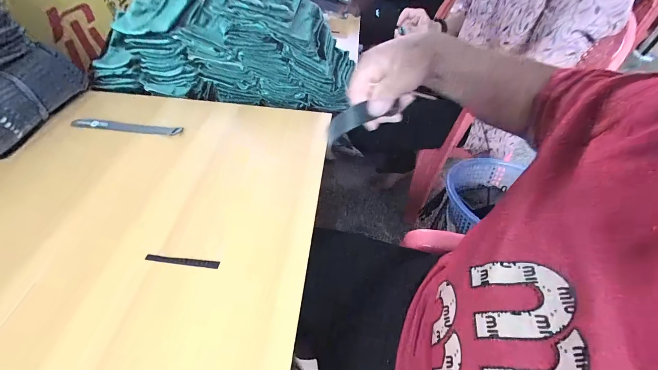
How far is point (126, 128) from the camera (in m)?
0.48
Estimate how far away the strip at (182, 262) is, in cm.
33.7
